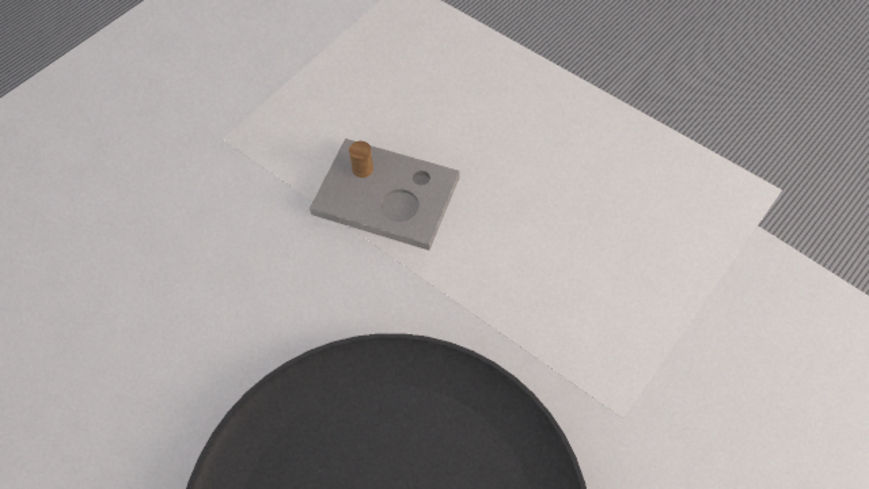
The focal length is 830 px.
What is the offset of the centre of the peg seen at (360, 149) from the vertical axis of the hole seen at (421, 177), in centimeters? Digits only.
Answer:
5.1
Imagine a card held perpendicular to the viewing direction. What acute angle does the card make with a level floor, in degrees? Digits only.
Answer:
30
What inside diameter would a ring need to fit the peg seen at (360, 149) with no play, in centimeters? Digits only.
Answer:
1.8
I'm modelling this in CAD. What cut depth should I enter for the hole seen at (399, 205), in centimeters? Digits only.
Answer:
0.4
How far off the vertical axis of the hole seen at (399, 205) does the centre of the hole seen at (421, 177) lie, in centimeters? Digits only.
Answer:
3.3
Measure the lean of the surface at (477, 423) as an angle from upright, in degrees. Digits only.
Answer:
89
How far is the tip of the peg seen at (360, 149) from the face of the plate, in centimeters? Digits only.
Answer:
2.8
